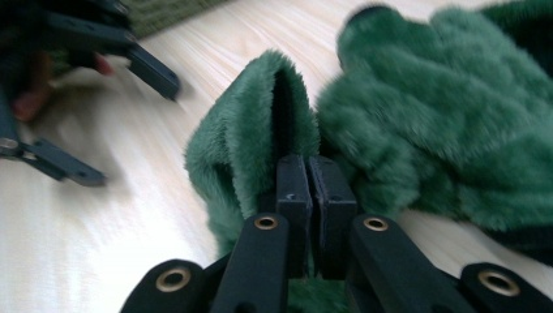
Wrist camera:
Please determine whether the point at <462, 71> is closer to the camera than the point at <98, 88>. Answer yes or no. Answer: yes
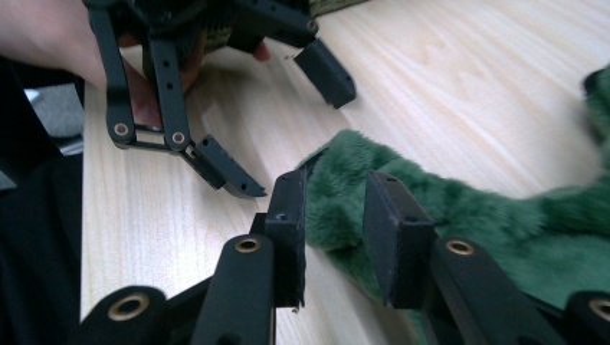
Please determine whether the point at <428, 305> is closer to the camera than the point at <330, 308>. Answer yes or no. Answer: yes
